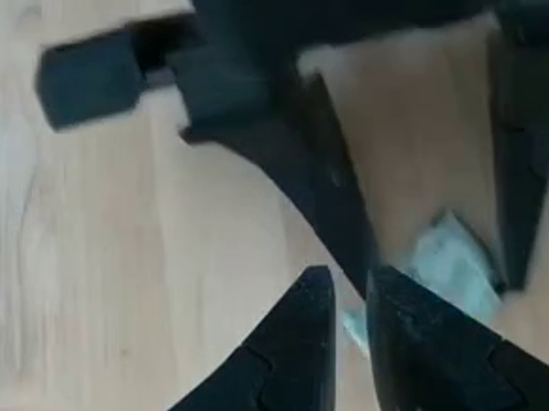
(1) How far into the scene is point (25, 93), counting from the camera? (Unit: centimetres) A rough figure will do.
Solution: 25 centimetres
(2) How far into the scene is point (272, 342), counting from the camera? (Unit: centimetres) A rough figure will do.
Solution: 8 centimetres
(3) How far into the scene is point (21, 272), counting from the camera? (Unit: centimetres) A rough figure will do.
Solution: 24 centimetres
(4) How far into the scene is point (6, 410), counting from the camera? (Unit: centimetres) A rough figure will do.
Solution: 24 centimetres
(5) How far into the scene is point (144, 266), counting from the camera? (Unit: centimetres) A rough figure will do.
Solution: 22 centimetres
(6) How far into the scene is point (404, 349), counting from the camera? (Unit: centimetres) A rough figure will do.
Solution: 8 centimetres
